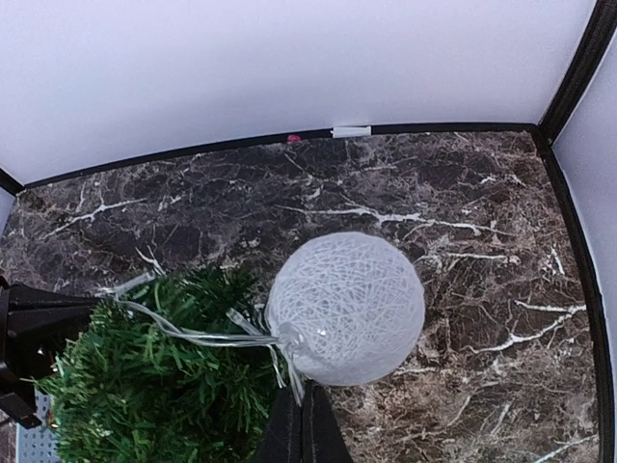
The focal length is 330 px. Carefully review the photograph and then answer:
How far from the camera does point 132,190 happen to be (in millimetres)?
520

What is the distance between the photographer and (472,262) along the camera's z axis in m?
0.375

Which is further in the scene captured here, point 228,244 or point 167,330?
point 228,244

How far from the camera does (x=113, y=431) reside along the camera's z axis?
10.0cm

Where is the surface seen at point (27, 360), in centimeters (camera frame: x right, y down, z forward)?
(-17.5, 8.2, 15.1)

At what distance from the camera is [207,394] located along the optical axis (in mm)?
128

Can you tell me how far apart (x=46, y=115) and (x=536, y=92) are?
846 millimetres

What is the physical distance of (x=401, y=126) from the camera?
0.500 metres

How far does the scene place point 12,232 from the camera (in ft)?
1.811

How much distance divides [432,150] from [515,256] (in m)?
0.194

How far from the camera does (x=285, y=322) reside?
9.0 centimetres

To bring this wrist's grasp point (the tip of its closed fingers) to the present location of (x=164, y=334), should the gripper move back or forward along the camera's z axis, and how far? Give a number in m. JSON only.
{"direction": "forward", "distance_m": 0.041}

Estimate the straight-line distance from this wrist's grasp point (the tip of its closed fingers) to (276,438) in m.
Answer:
0.030

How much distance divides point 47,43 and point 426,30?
531 millimetres

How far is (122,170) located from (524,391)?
28.10 inches

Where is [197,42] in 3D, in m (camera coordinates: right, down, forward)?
(-0.135, -0.250, 0.373)

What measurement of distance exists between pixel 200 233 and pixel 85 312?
27.9 centimetres

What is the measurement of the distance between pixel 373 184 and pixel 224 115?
25.9 cm

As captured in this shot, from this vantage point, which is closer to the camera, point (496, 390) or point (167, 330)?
point (167, 330)

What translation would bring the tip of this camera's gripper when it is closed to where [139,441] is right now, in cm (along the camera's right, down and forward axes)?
(-6.1, 2.7, 0.4)

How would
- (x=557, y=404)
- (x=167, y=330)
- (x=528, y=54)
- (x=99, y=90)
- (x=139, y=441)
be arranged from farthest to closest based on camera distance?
(x=99, y=90) → (x=528, y=54) → (x=557, y=404) → (x=167, y=330) → (x=139, y=441)

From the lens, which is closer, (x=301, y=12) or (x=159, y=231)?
(x=301, y=12)

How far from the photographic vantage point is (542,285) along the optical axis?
0.344 meters

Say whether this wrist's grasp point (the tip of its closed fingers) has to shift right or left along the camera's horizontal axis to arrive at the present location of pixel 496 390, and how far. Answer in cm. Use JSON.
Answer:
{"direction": "right", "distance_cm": 22.6}

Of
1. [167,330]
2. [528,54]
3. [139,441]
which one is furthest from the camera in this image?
[528,54]

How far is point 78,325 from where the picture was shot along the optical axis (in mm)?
179

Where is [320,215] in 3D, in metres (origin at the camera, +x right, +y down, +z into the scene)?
(0.028, -0.022, 0.438)
